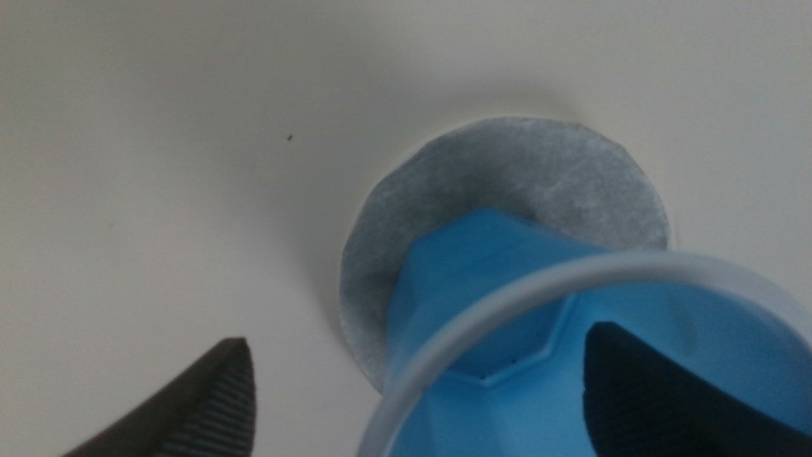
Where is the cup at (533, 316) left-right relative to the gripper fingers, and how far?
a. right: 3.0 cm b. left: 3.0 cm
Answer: a.
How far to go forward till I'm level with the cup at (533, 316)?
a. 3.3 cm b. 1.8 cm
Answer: a.
